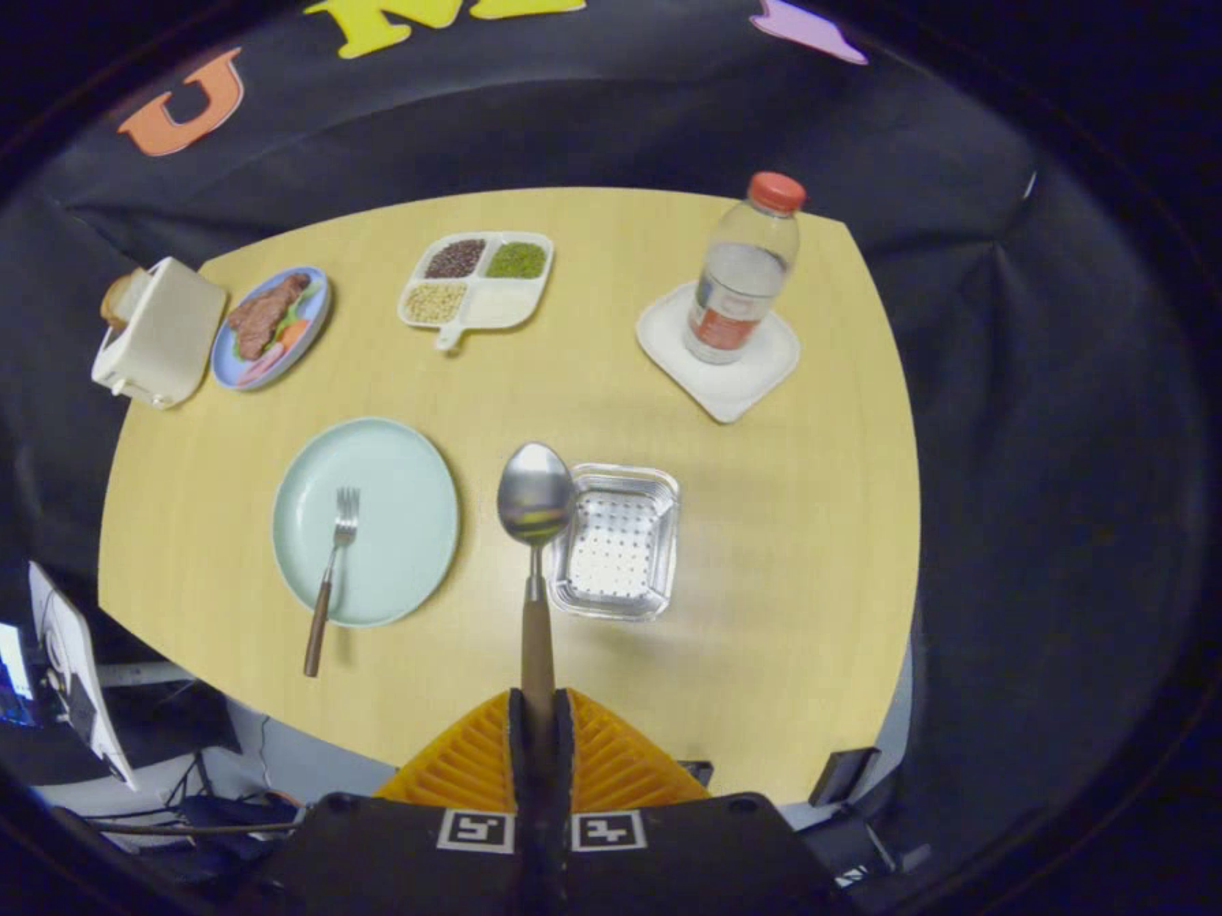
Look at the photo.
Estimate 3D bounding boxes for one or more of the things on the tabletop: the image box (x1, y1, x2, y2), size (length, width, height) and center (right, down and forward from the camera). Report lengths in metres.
- light green plate: [273, 418, 459, 628], [0.220, 0.202, 0.015], [-0.232, 0.059, 0.351] m
- white divided dish: [396, 231, 554, 351], [0.180, 0.156, 0.018], [-0.143, -0.220, 0.431] m

